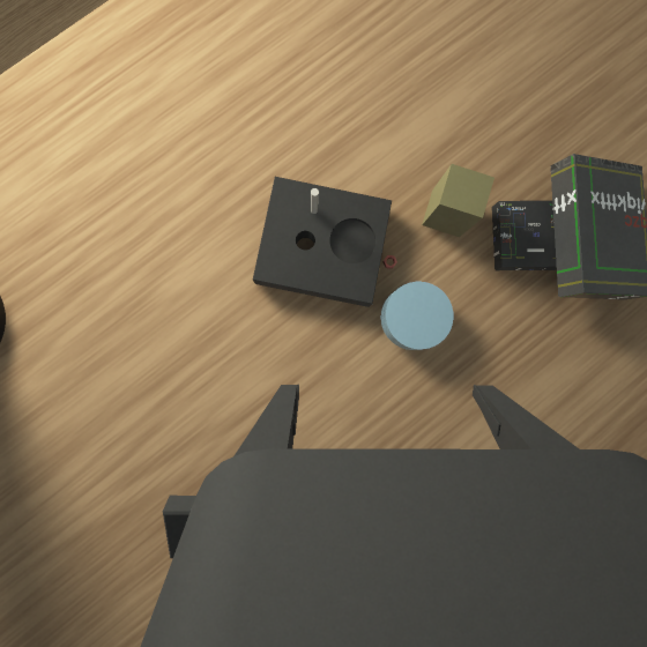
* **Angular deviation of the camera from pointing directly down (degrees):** 5
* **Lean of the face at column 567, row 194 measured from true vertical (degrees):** 17
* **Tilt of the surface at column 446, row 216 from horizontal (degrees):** 90
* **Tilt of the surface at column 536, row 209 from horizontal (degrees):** 0
